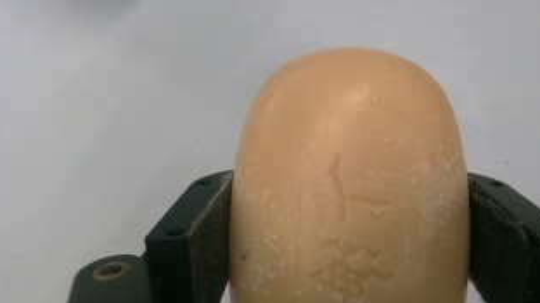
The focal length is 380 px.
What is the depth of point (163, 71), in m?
0.184
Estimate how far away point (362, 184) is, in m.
0.075
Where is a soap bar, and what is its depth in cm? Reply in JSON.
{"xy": [350, 220], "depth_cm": 7.5}
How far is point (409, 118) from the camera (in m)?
0.079
